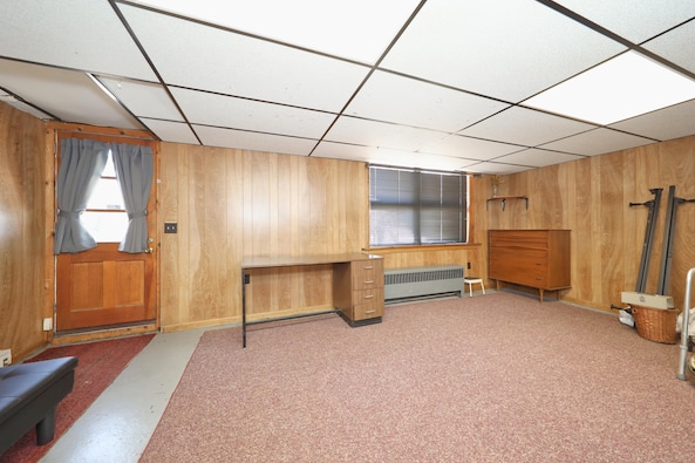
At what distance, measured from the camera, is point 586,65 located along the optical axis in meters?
1.56

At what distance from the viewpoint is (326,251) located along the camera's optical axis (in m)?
3.66

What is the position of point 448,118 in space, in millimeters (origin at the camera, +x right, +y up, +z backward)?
(931, 1046, -2339)

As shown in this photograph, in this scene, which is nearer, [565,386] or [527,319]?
[565,386]

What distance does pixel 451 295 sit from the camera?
426 cm

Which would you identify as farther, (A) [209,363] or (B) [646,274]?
(B) [646,274]

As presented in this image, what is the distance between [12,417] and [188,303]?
6.31 ft

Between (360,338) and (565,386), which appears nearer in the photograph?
(565,386)

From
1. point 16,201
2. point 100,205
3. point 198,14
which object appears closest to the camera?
point 198,14

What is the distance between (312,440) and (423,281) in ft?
9.60

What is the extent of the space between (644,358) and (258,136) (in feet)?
13.7

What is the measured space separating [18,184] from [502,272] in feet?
20.0

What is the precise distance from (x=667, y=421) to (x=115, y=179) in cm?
492

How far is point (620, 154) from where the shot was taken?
3.29 metres

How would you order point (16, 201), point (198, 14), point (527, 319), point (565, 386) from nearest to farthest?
point (198, 14) < point (565, 386) < point (16, 201) < point (527, 319)

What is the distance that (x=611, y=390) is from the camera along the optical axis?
1.82 metres

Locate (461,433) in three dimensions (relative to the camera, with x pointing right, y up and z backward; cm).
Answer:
(64, -114, -146)

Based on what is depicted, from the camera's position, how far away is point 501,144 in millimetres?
3055

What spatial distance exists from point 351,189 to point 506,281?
323cm

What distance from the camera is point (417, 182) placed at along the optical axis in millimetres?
4283

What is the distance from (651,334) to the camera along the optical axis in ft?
8.47

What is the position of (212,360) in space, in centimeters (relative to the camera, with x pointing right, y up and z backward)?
(-121, -115, -230)

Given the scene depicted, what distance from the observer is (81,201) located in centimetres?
260
